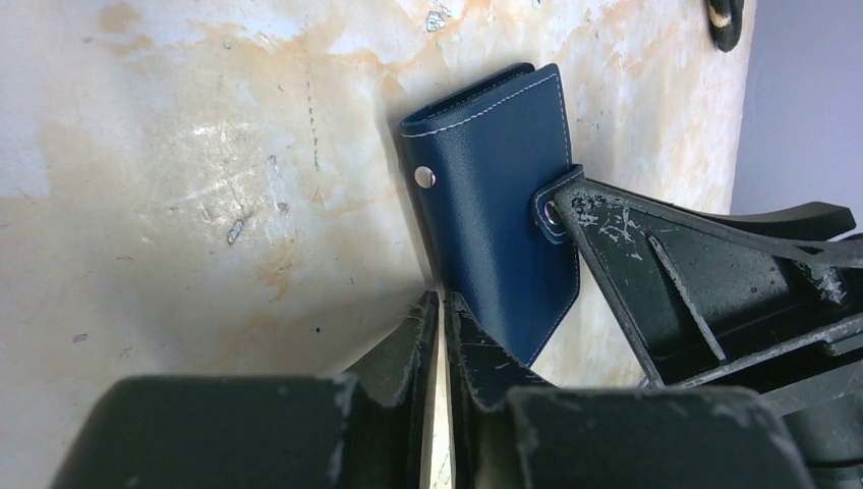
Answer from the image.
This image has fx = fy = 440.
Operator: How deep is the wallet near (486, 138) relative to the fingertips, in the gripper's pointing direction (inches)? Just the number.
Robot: 1.3
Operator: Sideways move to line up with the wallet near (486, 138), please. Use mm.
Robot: right: 15
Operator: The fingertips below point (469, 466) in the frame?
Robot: no
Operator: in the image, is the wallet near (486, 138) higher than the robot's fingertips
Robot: yes
